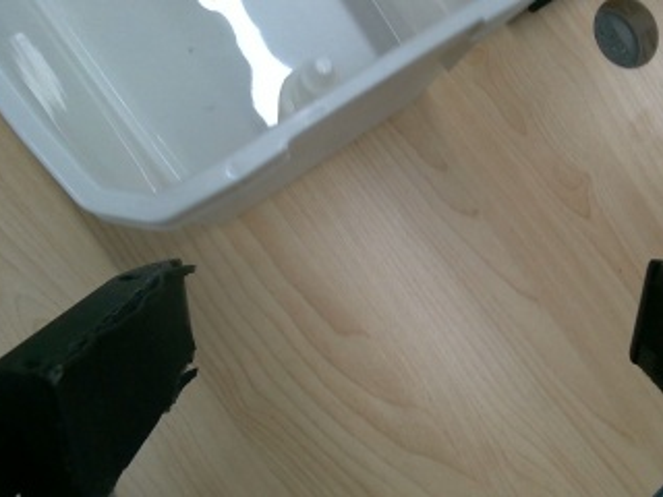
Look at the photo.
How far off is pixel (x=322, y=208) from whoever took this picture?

Maybe 254 millimeters.

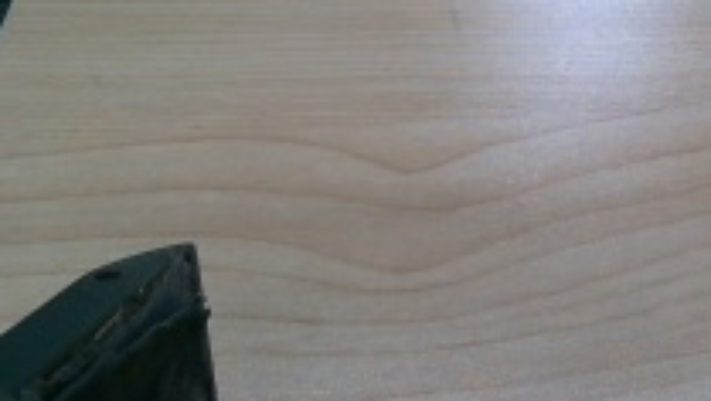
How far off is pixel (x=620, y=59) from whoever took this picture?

Maybe 171 millimeters.

